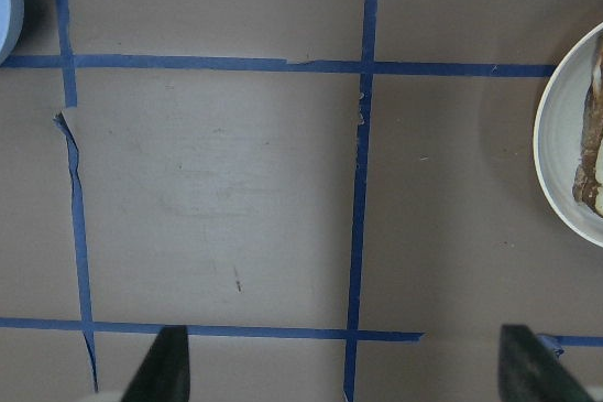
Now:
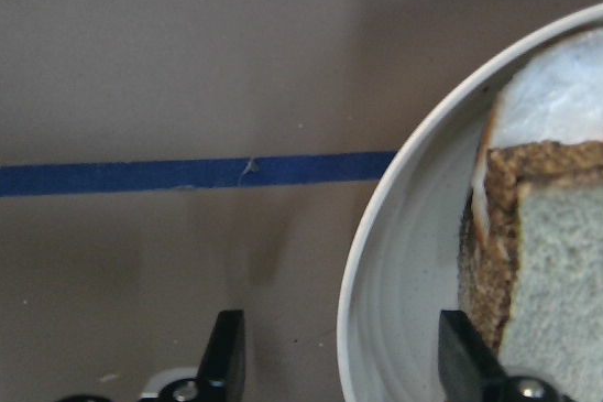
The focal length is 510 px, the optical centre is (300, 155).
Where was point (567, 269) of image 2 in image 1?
out of view
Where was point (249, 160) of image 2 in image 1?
[495, 64]
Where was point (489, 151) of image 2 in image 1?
[602, 52]
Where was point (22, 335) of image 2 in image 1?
[392, 135]
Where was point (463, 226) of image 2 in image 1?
[587, 96]
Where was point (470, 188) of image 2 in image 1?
[591, 77]
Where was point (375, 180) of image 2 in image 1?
[548, 76]
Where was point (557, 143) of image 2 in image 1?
out of view
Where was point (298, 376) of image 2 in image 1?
[504, 168]
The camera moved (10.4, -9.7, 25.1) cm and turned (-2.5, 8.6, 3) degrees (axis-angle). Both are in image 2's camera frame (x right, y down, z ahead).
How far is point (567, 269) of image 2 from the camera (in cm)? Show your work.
In image 1: out of view, so can't triangulate
Depth by eye ≈ 13.5 cm
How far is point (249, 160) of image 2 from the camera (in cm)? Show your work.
In image 1: (495, 64)
Lens distortion: small
Corrected for the turn = (495, 64) rotated by (2.5, -8.6, -3) degrees = (407, 37)
Parallax in x = 407 - 249 = 158 px
Pixels from centre = 407 - 300 = 107 px
Depth = (focal length · move right - pixels from centre · move ahead) / parallax = (510 · 10.4 - 107 · 25.1) / 158 = (5304 - 2685.7) / 158 = 2618.3 / 158 = 16.6 cm
